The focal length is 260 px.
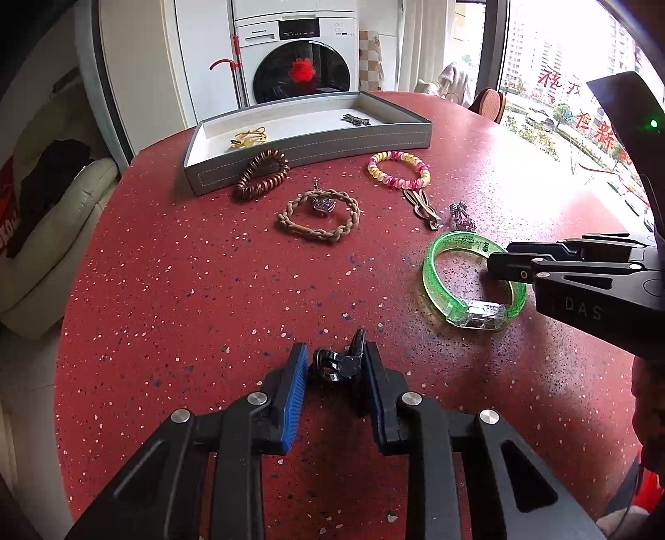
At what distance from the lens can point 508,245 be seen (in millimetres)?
163

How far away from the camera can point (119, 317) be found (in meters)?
0.149

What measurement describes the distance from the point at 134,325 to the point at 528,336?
0.274 m

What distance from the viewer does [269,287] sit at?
0.160 m

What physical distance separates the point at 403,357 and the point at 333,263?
0.076 m

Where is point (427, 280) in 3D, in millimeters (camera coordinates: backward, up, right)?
(-148, 2, 55)

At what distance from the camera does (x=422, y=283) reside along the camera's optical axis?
0.519ft

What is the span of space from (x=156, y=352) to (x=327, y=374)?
114 mm

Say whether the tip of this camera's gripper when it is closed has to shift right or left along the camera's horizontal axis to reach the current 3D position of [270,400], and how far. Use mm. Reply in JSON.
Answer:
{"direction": "left", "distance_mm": 21}

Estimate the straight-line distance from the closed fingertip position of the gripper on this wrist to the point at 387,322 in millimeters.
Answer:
35

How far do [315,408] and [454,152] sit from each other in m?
0.338

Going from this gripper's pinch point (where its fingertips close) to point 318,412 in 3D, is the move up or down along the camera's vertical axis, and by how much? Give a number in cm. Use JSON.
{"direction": "down", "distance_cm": 2.8}

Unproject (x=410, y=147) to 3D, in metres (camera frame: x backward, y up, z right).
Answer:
(-0.276, 0.169, 0.094)

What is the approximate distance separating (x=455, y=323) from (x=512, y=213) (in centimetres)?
16.0

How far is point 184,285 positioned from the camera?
163mm

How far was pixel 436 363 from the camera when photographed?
0.415 feet

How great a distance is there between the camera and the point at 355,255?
6.83 inches

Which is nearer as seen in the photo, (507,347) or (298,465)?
(298,465)

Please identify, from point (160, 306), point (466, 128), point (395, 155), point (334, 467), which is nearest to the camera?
point (334, 467)

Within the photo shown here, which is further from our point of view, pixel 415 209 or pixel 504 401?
pixel 415 209

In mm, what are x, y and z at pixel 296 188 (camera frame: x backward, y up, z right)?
(-226, 89, -36)

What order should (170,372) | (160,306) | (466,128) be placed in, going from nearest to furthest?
(170,372) → (160,306) → (466,128)

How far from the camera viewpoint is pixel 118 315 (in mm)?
150

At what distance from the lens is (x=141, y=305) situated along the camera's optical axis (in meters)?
0.155

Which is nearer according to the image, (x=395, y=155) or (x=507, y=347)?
(x=507, y=347)

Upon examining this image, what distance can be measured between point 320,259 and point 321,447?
0.380 ft

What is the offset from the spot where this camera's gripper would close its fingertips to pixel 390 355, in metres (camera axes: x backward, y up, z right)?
(0.000, -0.003, 0.030)
